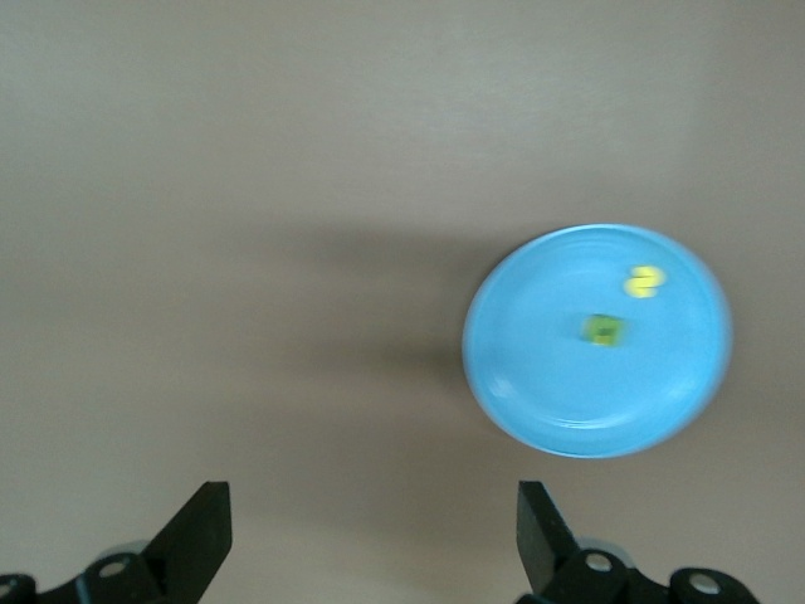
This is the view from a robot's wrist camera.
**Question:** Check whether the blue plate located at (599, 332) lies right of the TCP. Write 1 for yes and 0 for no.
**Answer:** 1

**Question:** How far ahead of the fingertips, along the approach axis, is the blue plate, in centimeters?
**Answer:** 23.8

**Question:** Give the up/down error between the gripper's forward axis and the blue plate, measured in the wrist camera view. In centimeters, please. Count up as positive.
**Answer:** 2.1

